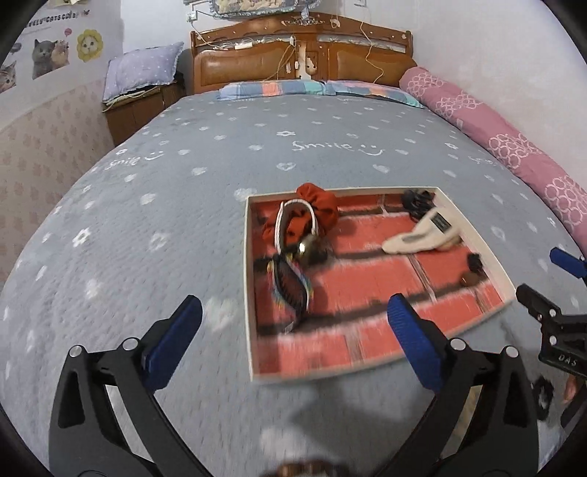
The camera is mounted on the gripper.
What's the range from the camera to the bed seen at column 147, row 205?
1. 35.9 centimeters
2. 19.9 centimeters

1.

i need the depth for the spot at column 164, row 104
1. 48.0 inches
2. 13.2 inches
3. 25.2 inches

1.

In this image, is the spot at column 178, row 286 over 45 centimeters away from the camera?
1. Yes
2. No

2.

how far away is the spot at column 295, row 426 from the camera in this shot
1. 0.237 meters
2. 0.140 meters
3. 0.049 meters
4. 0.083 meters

2.

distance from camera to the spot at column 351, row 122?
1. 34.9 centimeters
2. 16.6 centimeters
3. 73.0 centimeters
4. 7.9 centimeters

3.

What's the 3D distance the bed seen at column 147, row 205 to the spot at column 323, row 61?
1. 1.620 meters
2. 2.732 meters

1.

